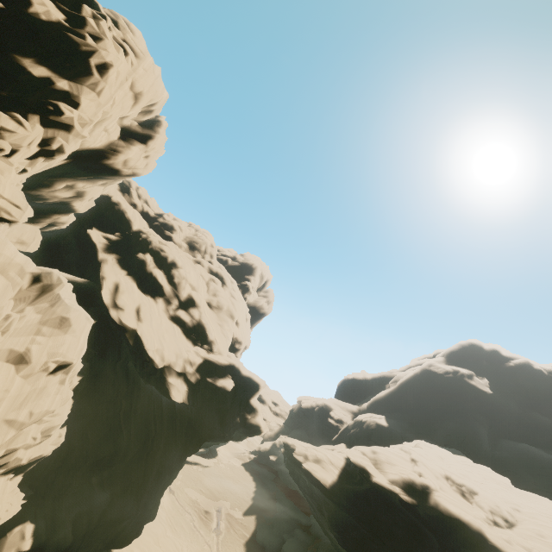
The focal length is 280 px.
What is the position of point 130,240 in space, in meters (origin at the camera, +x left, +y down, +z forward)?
(20.11, -4.95, 38.19)

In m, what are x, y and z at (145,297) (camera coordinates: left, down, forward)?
(14.47, 2.34, 30.56)

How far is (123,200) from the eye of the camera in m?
41.4

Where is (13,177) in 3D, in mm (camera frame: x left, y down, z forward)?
(14437, -5429, 15172)

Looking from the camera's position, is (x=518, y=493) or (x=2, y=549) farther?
(x=518, y=493)

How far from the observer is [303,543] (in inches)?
1604

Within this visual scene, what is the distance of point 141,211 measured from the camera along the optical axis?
46.9 m

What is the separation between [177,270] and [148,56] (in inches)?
863

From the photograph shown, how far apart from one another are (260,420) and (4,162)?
2905 centimetres

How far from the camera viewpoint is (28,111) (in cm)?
1534

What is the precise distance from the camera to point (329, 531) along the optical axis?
35.7m

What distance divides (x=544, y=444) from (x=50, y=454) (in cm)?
7932

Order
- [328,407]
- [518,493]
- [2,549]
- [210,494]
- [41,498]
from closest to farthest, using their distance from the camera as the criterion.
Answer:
[2,549]
[41,498]
[518,493]
[210,494]
[328,407]

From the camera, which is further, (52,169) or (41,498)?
(52,169)

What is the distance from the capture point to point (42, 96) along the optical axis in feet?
52.3

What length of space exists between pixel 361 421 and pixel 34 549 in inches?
2178

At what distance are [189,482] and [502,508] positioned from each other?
44.7 m

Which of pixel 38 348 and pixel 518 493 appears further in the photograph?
pixel 518 493

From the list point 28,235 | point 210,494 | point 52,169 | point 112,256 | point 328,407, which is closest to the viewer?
point 52,169

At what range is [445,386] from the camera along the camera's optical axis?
6059 centimetres

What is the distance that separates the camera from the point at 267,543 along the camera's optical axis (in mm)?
40219

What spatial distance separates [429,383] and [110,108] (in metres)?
74.3

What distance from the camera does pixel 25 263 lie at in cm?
1412
